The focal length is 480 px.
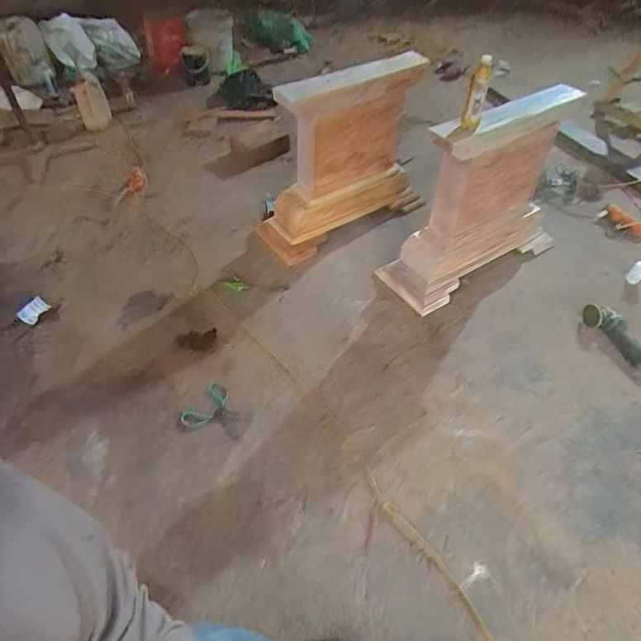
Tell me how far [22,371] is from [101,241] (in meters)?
0.641

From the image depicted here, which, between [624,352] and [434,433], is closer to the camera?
[434,433]

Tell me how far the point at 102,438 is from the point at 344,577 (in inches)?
31.18

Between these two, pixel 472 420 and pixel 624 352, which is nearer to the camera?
pixel 472 420

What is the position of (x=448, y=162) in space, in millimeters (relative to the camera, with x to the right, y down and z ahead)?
(418, -515, 1552)

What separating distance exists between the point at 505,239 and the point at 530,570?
1206mm

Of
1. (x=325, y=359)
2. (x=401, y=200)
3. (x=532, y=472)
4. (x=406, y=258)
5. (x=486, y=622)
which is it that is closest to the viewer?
(x=486, y=622)

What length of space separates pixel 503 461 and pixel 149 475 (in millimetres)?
1047

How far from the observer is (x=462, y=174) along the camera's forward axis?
162.1 cm

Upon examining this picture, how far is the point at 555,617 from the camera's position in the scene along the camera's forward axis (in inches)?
45.18

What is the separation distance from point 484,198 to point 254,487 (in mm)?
1307

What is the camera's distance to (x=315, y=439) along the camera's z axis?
1.463m

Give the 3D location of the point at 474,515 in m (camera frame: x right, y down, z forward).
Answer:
(0.426, 0.539, 1.320)

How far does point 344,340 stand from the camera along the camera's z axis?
1689mm

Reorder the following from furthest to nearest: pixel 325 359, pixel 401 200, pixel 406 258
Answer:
pixel 401 200 > pixel 406 258 > pixel 325 359

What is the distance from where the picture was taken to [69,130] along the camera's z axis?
2.357 metres

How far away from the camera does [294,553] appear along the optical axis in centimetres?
124.4

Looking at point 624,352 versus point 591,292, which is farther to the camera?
point 591,292

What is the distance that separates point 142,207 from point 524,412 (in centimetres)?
172.6

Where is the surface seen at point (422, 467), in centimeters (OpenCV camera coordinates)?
(29.9, 42.9, 139.5)

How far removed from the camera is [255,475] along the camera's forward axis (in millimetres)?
1380

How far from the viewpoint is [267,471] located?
139.0 cm

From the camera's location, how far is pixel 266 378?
158.6 cm
